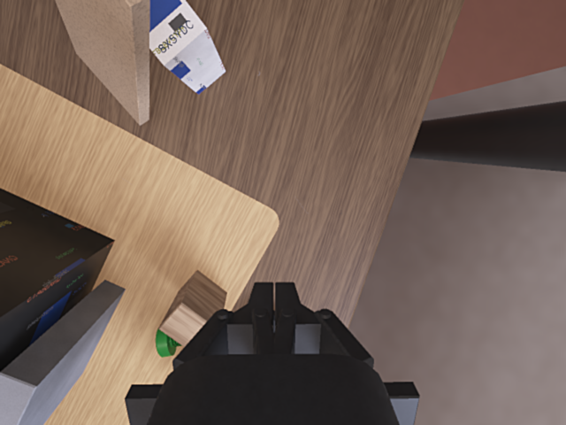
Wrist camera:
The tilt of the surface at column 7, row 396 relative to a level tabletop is 0 deg.
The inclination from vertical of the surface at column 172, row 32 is 90 deg.
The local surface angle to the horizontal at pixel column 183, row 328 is 0 deg.
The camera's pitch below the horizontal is 77 deg.
